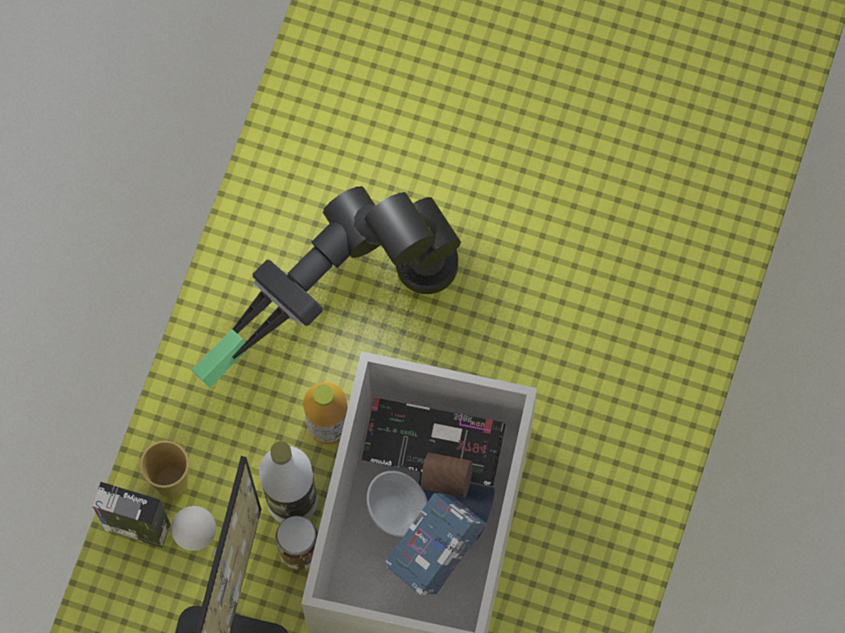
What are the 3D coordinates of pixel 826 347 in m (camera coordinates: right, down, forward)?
(0.736, 0.056, 4.945)

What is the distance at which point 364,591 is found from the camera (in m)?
4.051

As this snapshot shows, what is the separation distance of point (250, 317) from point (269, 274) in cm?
7.0

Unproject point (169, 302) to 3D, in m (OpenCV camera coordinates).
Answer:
(-0.464, -0.025, 4.981)

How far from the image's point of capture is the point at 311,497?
157.44 inches

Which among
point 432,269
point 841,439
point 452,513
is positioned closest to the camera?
point 452,513

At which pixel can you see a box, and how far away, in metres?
[435,544], 3.884 metres

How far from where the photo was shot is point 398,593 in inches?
159.44

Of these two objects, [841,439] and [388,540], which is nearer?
[388,540]

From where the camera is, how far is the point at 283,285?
4.016m

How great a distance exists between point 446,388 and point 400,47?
2.078 ft

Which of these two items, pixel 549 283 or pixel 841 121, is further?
pixel 841 121

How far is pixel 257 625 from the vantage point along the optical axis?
4030 millimetres

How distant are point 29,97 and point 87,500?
79.0 cm

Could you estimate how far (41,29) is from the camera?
16.873ft

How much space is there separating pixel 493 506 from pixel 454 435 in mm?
173

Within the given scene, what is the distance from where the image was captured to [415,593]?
4050 millimetres

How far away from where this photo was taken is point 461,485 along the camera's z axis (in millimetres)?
3909
